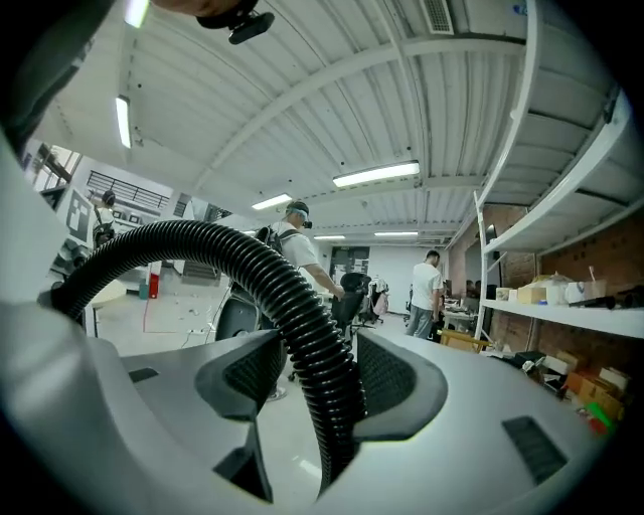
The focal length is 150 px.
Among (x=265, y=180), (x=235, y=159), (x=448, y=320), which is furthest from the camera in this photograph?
(x=265, y=180)

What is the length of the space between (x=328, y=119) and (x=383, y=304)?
3158 millimetres

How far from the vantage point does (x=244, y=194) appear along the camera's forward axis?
11.754 ft

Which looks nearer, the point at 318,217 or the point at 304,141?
the point at 304,141

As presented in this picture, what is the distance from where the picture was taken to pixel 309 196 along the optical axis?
3480mm

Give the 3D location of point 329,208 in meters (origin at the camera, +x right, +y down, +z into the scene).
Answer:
(0.264, -1.258, 3.999)

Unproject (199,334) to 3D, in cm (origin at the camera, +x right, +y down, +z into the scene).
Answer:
(-166.8, 110.2, 165.9)

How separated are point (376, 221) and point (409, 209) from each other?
3.695ft

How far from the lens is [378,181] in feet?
8.448

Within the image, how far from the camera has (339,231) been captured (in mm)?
5247

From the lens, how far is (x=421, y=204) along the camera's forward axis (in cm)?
296.0

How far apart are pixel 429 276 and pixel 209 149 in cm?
400.5

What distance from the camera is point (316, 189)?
316.4cm

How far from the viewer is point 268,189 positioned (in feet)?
10.864

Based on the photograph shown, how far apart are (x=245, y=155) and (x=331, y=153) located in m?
1.490

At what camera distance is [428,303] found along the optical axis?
1.782 m

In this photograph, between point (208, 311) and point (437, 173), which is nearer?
point (437, 173)

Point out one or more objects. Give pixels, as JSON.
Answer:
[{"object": "hose", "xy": [273, 277]}]
